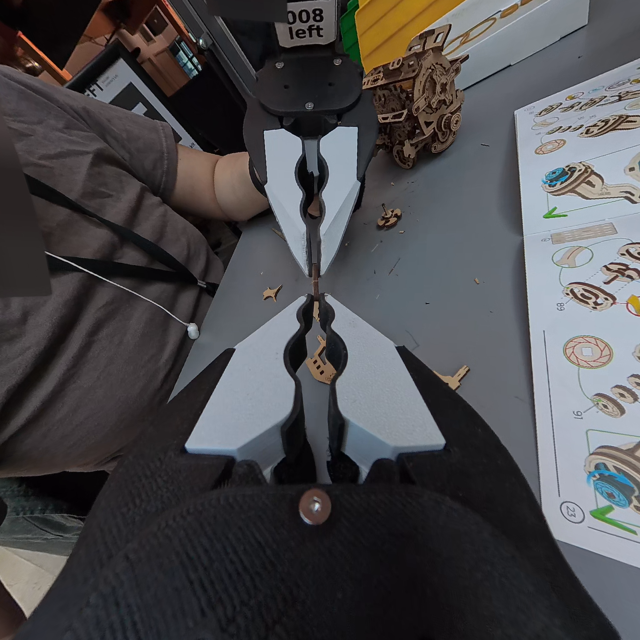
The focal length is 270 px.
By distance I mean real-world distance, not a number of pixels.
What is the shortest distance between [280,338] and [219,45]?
2.926 ft

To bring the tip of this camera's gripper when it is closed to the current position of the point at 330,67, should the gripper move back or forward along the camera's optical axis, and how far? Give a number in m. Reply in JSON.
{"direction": "forward", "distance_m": 0.031}

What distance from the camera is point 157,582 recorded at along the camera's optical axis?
0.136ft

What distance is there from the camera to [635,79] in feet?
0.569

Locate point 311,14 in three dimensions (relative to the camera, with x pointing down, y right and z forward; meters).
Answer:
(-0.184, -0.005, 0.161)

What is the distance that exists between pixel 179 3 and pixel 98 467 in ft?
3.177

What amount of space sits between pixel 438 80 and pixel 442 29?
0.105 ft

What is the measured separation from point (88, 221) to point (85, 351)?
13.9 cm

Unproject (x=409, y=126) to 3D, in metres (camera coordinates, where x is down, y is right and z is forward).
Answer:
(-0.168, 0.078, 0.233)

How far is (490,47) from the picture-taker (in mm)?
268

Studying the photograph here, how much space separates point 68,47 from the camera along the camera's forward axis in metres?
3.977

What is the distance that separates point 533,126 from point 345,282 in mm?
178

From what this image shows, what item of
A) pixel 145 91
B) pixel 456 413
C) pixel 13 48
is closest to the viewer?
pixel 456 413

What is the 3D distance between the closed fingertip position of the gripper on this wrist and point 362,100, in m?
0.142

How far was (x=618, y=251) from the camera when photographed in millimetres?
126

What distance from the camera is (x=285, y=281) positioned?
11.45 inches

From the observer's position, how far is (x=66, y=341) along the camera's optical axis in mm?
244

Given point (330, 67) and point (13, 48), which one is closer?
point (330, 67)

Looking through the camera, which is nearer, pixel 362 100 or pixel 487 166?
pixel 362 100

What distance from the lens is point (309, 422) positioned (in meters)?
0.178

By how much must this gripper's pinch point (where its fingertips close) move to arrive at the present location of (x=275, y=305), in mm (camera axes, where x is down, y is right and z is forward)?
(-2, -44, 123)

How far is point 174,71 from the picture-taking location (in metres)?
4.406

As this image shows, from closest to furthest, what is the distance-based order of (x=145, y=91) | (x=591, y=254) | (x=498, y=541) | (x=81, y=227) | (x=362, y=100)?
(x=498, y=541) → (x=591, y=254) → (x=362, y=100) → (x=81, y=227) → (x=145, y=91)

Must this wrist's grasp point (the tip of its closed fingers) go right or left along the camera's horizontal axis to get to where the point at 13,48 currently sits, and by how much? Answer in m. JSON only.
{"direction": "left", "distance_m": 4.543}

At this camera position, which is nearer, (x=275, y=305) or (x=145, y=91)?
(x=275, y=305)

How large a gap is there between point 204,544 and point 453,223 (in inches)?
8.95

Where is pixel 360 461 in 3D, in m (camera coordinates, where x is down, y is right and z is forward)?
(0.038, 0.011, 0.072)
